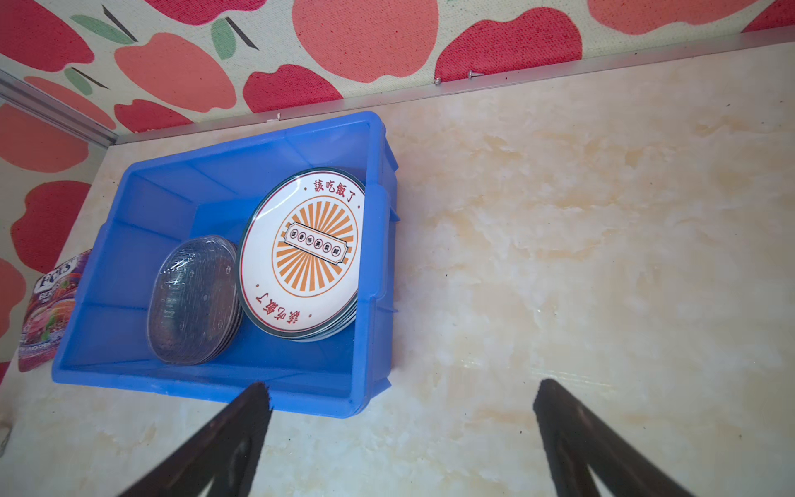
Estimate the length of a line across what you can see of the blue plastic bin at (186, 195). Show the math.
Real size ~ 24.2 cm
Edges: (218, 401), (251, 137)
Size in the image = sqrt((251 - 218)**2 + (401 - 137)**2) = 266 px
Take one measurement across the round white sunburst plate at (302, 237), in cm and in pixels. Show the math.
Real size ~ 18.1 cm
Edges: (292, 338), (305, 171)
Size in the image = sqrt((305 - 292)**2 + (338 - 171)**2) = 168 px
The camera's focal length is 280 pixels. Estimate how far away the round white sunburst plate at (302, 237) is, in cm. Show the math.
Depth = focal length * real size / size in the image = 280 * 18.1 / 168 = 30.2 cm
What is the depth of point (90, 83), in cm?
49.0
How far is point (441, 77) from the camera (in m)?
0.399
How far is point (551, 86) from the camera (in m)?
0.326
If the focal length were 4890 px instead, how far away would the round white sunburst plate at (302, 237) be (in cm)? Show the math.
Depth = focal length * real size / size in the image = 4890 * 18.1 / 168 = 526.8 cm
